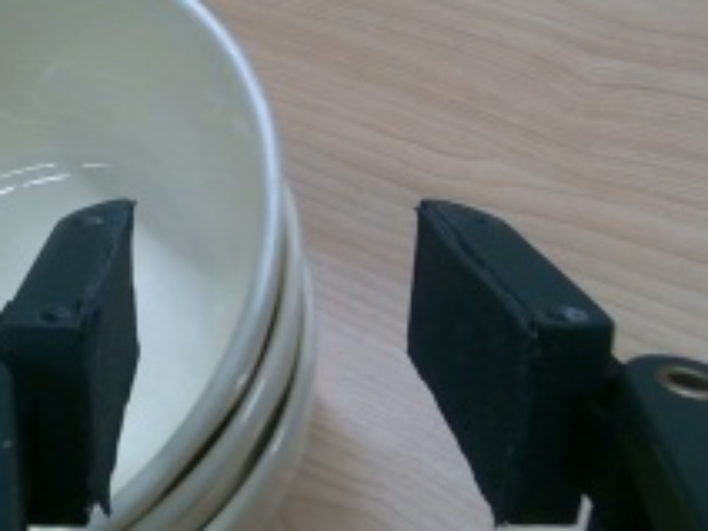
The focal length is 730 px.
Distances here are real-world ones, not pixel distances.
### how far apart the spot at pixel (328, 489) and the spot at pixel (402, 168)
11 cm

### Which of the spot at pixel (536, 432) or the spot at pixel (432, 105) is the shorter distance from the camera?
the spot at pixel (536, 432)

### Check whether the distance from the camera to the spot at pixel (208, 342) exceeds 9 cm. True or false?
true

